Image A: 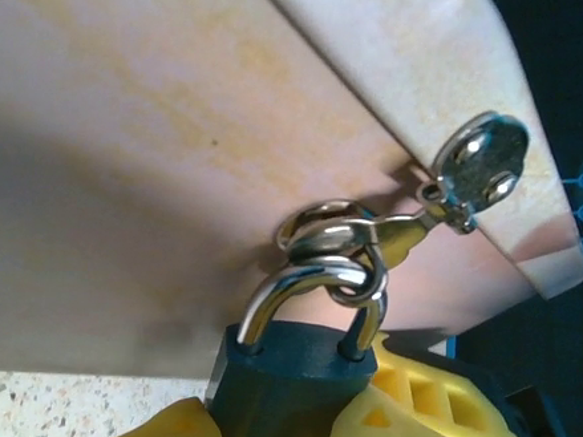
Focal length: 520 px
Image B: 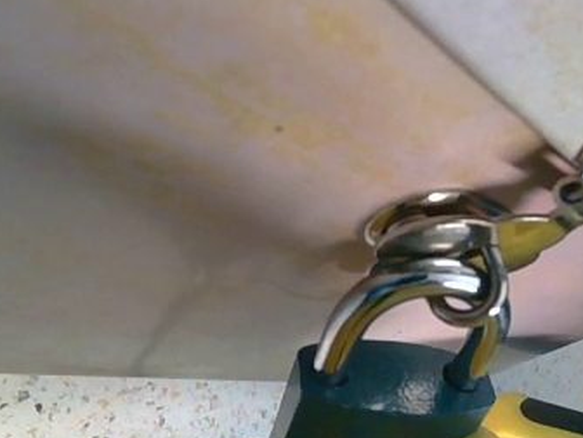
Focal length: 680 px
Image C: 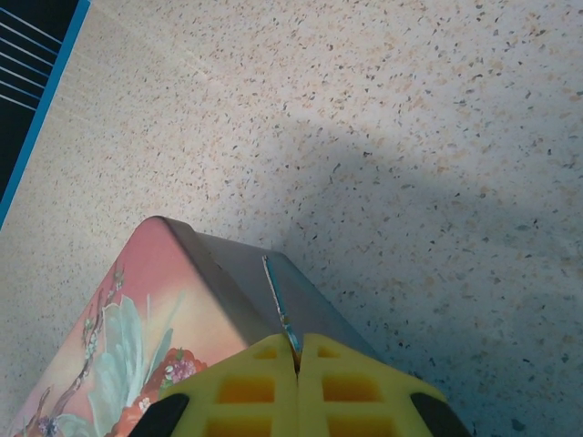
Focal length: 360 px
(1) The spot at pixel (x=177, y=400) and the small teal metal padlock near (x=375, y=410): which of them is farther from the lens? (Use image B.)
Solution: That would be the spot at pixel (x=177, y=400).
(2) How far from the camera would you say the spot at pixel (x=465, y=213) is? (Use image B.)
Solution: Approximately 0.079m.
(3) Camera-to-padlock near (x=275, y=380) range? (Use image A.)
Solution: Close to 0.076m.
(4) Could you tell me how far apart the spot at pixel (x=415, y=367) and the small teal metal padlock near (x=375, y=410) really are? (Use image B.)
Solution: Around 0.010m, point to point.
